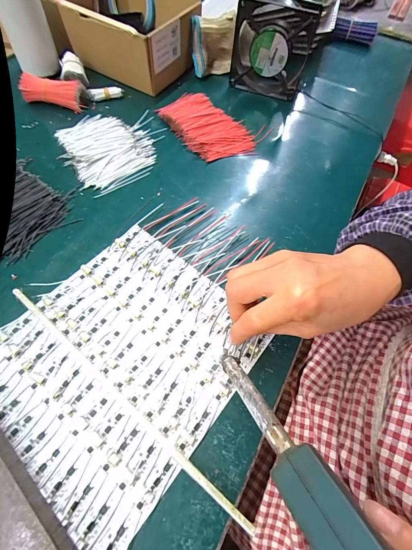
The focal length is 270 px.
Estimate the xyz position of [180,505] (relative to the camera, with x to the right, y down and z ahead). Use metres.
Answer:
(-0.018, 0.167, 0.199)

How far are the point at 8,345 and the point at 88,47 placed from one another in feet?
1.631

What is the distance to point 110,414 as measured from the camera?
0.223 m

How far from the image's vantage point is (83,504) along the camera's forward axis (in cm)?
19.4

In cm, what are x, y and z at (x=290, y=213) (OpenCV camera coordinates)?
(10.9, -7.9, 35.3)

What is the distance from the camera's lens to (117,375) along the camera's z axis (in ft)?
0.782

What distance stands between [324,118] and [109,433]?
0.536 meters

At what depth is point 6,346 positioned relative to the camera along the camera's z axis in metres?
0.243

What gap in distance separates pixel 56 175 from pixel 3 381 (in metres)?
0.258

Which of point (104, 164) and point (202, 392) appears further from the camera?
point (104, 164)

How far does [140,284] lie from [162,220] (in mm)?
89

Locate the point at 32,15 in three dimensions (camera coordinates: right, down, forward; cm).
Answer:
(-26.1, -39.1, 41.2)

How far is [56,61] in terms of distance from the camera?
0.464m

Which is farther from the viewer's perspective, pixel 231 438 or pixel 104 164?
pixel 104 164

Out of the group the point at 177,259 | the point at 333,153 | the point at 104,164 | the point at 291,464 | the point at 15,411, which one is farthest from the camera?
the point at 333,153

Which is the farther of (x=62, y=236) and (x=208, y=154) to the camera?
(x=208, y=154)

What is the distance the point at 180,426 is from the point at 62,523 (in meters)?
0.096

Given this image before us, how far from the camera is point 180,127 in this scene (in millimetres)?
412

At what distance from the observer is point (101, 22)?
1.358 feet

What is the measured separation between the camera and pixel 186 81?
49.3cm

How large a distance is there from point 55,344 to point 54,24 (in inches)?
21.09

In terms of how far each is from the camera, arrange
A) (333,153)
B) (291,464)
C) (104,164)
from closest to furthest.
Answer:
(291,464) → (104,164) → (333,153)

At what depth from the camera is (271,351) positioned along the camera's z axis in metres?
0.259
